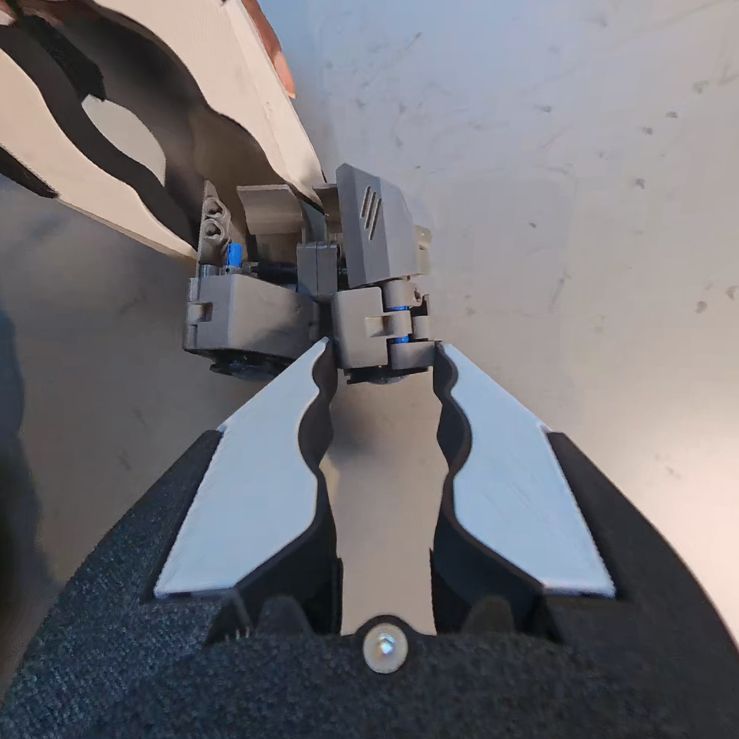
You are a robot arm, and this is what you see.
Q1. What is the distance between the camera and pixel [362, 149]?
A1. about 17.4 cm

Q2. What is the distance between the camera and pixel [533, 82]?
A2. about 16.3 cm

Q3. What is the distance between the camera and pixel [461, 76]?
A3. about 16.7 cm

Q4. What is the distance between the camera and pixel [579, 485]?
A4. about 7.7 cm

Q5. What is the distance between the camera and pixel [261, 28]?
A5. about 14.4 cm

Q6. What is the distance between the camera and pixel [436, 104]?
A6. about 16.9 cm

